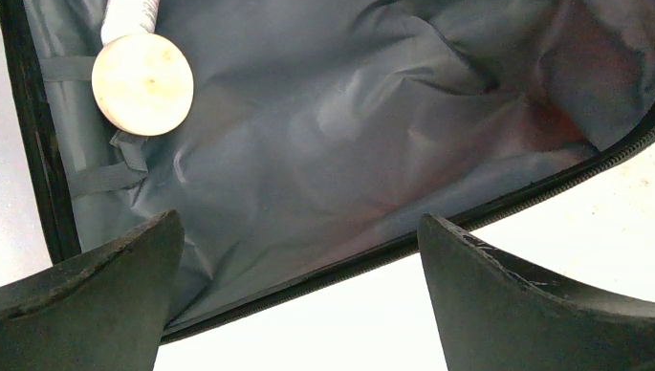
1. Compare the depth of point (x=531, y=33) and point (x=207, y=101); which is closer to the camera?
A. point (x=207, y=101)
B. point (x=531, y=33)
B.
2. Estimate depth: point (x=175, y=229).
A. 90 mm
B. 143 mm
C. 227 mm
B.
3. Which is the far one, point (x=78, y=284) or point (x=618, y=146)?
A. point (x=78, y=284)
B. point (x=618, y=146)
B.
